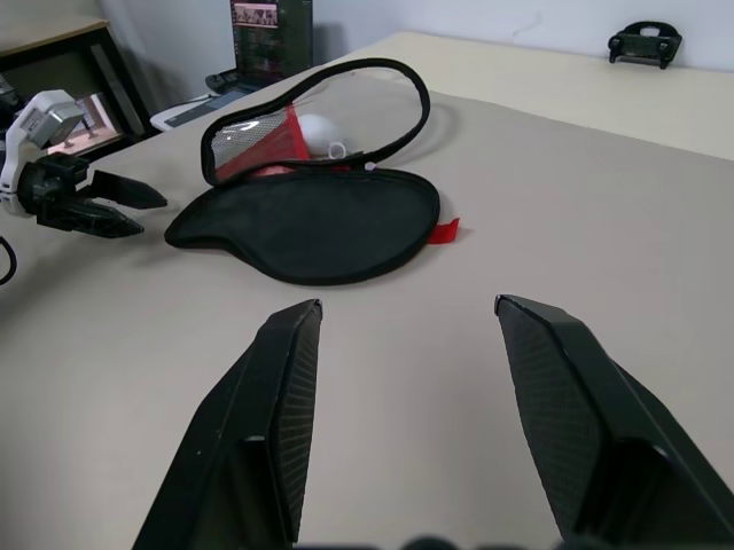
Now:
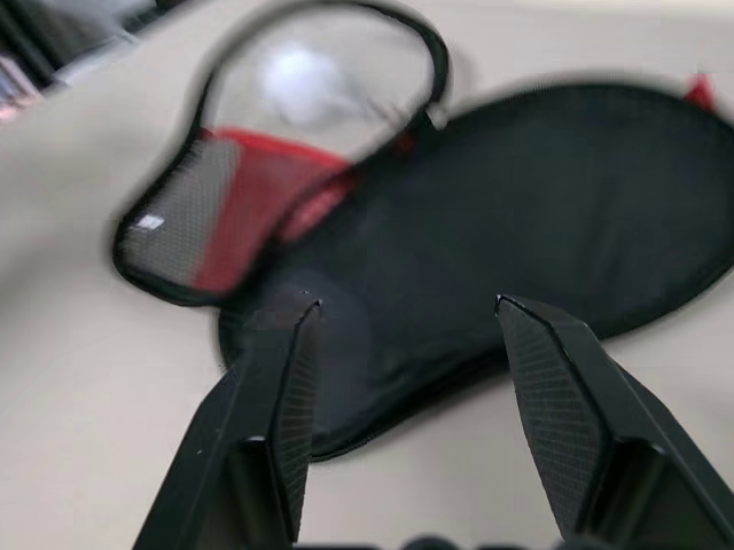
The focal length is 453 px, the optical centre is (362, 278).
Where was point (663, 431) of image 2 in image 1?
on the gripper
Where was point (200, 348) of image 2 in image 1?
hidden
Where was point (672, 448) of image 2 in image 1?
on the gripper
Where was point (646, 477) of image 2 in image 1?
on the gripper
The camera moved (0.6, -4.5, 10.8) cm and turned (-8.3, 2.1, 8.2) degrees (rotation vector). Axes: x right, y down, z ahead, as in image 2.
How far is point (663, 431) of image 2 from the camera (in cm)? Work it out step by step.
In image 1: it moves with the camera, so can't triangulate
Depth: about 6.1 cm
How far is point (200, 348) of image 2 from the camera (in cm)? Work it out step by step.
In image 1: hidden, so can't triangulate
Depth: about 23.6 cm
